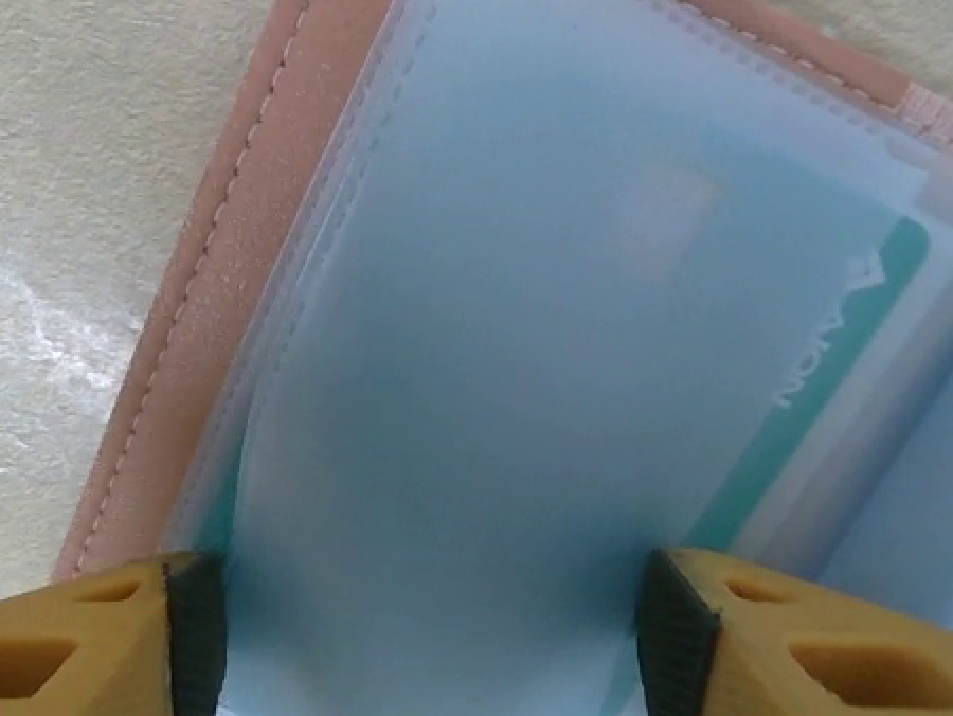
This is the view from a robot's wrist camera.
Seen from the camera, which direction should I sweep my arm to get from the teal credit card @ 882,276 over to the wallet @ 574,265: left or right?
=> left
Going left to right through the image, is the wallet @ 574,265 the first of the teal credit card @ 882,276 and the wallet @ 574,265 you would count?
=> yes
